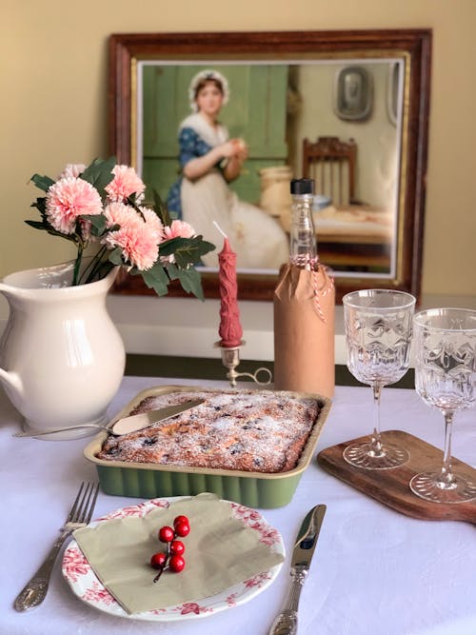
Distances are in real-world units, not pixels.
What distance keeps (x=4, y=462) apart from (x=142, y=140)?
1316 millimetres

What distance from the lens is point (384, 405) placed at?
1.35 metres

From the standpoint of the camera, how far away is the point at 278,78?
217cm

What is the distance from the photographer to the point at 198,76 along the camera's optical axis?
7.25ft

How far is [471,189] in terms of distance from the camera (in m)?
2.19

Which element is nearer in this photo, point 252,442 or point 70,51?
point 252,442

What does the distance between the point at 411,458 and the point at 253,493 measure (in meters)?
0.26

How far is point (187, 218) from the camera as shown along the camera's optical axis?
2.27m

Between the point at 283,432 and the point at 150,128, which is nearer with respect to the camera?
the point at 283,432

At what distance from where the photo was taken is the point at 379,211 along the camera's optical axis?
216 cm

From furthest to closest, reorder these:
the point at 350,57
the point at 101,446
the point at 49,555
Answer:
1. the point at 350,57
2. the point at 101,446
3. the point at 49,555

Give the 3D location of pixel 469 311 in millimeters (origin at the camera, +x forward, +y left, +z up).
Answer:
(1017, -284, 7)

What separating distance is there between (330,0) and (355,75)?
0.21 meters

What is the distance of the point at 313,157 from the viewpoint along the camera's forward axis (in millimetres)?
2188

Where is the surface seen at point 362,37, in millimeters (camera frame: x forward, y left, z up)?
(2104, -315, 709)

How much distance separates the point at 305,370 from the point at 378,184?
972mm

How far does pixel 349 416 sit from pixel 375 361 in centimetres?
23

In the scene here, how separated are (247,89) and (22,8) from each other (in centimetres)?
69

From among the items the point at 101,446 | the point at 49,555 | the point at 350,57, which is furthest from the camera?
the point at 350,57

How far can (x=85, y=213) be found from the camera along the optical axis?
1.12m

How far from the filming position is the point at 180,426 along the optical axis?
3.52ft

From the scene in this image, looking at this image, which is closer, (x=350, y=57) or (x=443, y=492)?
(x=443, y=492)

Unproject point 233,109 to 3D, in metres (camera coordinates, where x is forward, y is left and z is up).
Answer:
(2.21, 0.01, 0.55)
